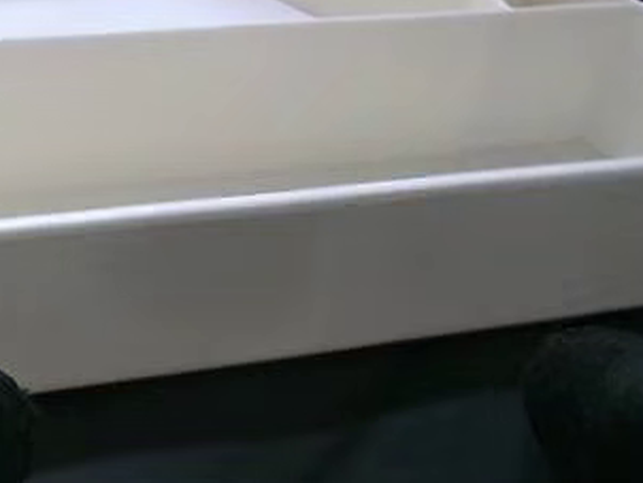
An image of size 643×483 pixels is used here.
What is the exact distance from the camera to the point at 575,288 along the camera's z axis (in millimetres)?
170

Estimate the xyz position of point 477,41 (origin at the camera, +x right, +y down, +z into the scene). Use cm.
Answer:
(3.3, -4.3, 19.6)

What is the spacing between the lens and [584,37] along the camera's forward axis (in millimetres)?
203

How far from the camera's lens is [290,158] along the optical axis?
0.659 ft

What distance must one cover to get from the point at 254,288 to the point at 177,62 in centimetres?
6.1

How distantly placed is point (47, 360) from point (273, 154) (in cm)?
8.0

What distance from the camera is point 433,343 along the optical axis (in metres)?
0.18

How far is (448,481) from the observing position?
152mm

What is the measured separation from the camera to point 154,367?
149mm

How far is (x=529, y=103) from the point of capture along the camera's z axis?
209mm

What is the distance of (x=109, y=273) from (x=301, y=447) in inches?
1.91

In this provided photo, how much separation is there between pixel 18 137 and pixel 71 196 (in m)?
0.02

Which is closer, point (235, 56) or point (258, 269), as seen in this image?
point (258, 269)

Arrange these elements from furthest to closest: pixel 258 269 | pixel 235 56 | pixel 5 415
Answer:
pixel 235 56 → pixel 258 269 → pixel 5 415

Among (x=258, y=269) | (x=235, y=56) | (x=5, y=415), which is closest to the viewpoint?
(x=5, y=415)

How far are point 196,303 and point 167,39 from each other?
63 millimetres

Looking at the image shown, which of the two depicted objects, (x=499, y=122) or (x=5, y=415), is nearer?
(x=5, y=415)

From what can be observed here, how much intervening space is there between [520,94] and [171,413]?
0.365ft

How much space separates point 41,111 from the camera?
6.91 inches

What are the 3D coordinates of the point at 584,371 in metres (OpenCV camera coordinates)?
(0.028, 0.014, 0.096)

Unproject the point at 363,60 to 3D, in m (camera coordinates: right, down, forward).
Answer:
(0.008, -0.039, 0.191)

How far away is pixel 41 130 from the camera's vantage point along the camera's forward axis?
17.8cm
